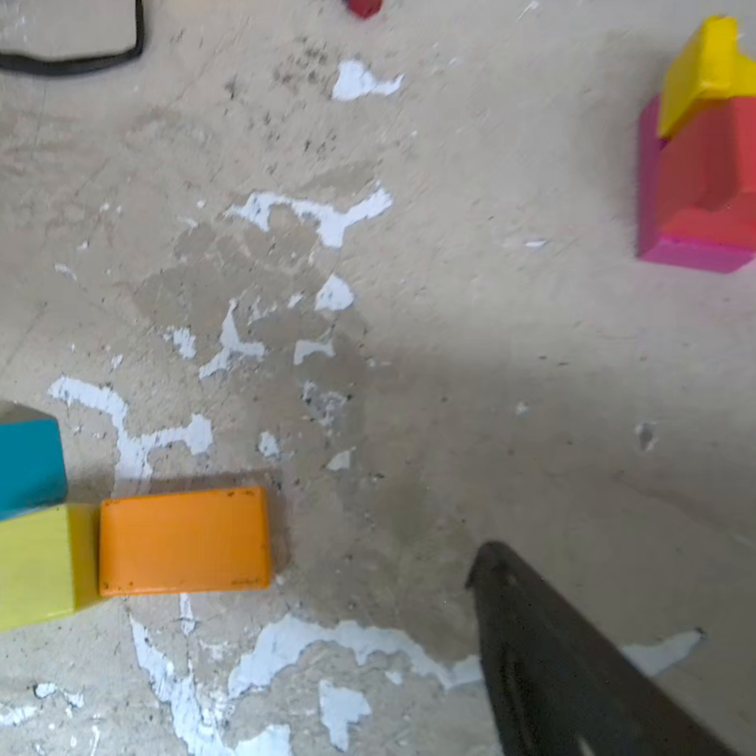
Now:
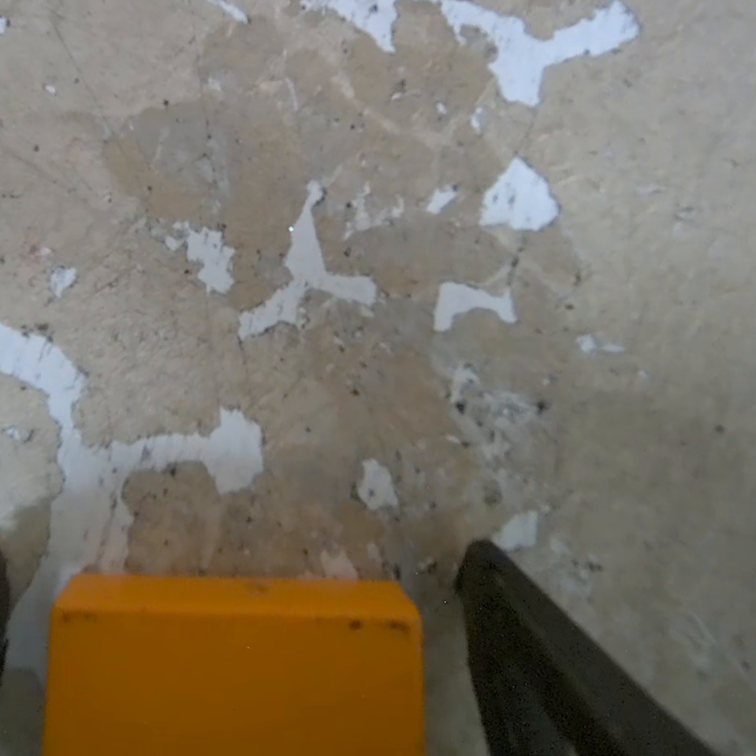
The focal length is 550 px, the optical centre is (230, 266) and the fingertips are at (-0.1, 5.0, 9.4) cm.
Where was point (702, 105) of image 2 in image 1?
[428, 234]
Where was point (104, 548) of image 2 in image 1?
[139, 485]
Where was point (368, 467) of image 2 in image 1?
[263, 435]
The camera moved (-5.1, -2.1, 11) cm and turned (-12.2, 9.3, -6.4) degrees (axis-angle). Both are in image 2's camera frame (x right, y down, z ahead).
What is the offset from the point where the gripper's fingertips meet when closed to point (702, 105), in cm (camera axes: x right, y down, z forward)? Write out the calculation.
Match in image 1: (428, 234)
Lens distortion: small
With the camera's turn undone = (428, 234) rotated by (12.2, -9.3, 6.4) degrees = (345, 135)
Shift in x = 345 − 702 = -357 px
Pixels from centre = 345 − 230 = 115 px
Depth = (focal length × move right − pixels from centre × move ahead) ÷ shift = (550 × (-5.1) − 115 × 11) ÷ (-357) = (-2805 − 1265) ÷ (-357) = -4070 ÷ (-357) = 11.4 cm
Right of the camera ≈ 9.8 cm
Down from the camera ≈ -3.1 cm
Offset = (right, down, depth) − fingertips = (9.8, -3.1, 11.4) − (-0.1, 5.0, 9.4) = (9.9, -8.1, 2.0) cm
Between the fingers? no
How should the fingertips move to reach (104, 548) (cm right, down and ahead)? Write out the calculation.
Match in image 1: (139, 485)
Lens distortion: small
With the camera's turn undone = (139, 485) rotated by (12.2, -9.3, 6.4) degrees = (34, 349)
Shift in y = 349 − 548 = -199 px
Pixels from centre = 349 − 266 = 83 px
Depth = (focal length × move down − pixels from centre × move ahead) ÷ shift = (550 × (-2.1) − 83 × 11) ÷ (-199) = (-1155 − 913) ÷ (-199) = -2068 ÷ (-199) = 10.4 cm
Right of the camera ≈ -2.4 cm
Down from the camera ≈ 5.0 cm
Offset = (right, down, depth) − fingertips = (-2.4, 5.0, 10.4) − (-0.1, 5.0, 9.4) = (-2.3, 0.0, 1.0) cm
Between the fingers? maybe
